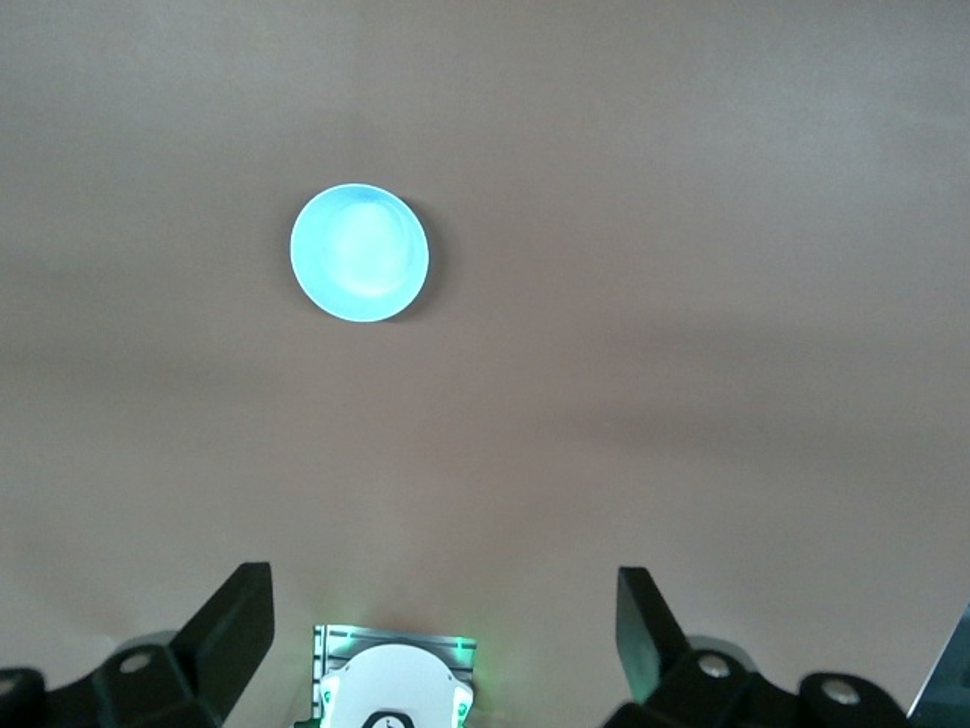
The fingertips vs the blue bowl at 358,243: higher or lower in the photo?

lower

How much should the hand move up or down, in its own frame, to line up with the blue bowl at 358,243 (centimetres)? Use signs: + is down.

-12.9

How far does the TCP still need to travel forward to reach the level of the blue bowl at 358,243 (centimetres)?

40.2

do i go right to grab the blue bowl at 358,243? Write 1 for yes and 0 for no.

0

